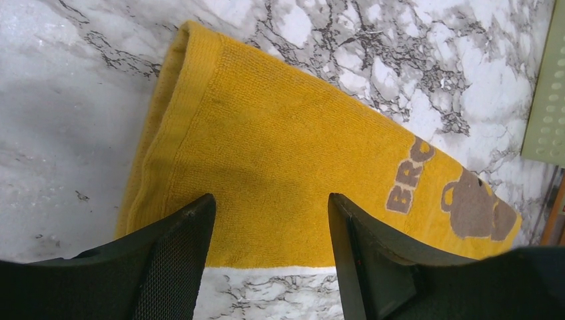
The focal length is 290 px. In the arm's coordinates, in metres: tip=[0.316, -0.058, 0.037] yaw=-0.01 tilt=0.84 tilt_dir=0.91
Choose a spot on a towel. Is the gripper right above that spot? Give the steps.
Towel: pixel (260, 138)
Spot straight below the gripper: (251, 188)
Error right in the image ≈ 0.005 m
Error up in the image ≈ 0.029 m
Image right, in the arm's axes = (cos(yaw), sin(yaw)) = (cos(-0.01), sin(-0.01)) = (1.000, -0.010)
Image up, in the arm's axes = (-sin(yaw), cos(yaw)) = (0.010, 1.000)
Move = error right × image right + error up × image up = 0.005 × (1.000, -0.010) + 0.029 × (0.010, 1.000) = (0.005, 0.029) m
New position = tip + move = (0.316, -0.058) + (0.005, 0.029) = (0.321, -0.029) m
Length of the move = √(0.005² + 0.029²) = 0.029 m
Lined up (within 0.02 m)? 0.029 ≥ 0.02, so no
